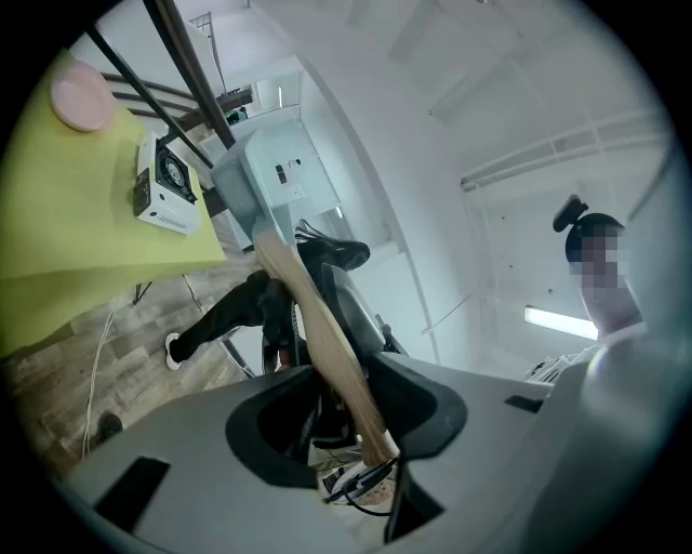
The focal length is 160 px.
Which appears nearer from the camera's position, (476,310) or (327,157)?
(476,310)

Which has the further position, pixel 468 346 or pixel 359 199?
pixel 359 199

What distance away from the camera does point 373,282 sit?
1696mm

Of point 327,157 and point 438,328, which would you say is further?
point 327,157

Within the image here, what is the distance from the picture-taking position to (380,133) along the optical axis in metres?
1.517

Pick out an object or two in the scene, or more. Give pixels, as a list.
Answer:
- handle (324, 335)
- stove (167, 190)

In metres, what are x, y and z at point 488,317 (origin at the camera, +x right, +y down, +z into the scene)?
(2.260, 0.658, 2.057)

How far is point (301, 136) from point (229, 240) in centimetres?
296.2

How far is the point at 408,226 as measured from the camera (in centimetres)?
169.7

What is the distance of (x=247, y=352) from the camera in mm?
1449

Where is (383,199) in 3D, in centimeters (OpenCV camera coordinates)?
(42.1, -86.3, 170.4)

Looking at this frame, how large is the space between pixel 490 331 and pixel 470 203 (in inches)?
80.41

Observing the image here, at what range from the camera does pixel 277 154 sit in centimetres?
307.7

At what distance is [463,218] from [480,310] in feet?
4.885

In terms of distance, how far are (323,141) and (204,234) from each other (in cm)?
400.6

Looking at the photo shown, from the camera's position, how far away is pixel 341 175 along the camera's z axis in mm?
3443

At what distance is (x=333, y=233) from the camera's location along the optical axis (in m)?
3.643

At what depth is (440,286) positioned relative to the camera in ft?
6.190
